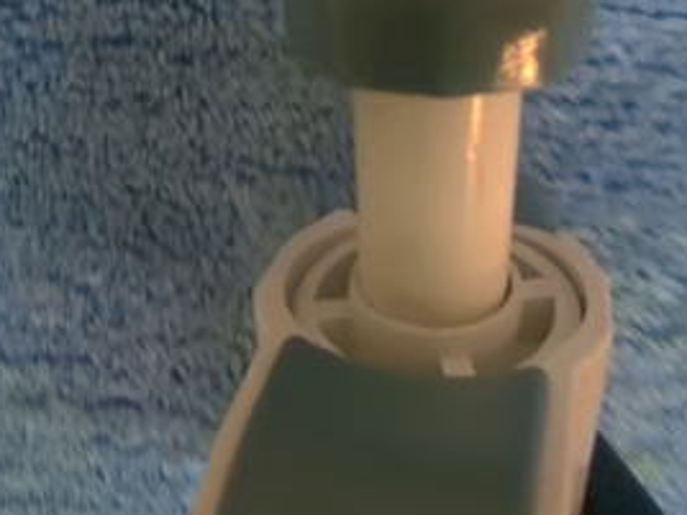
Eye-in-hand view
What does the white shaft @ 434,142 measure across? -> 0.6in
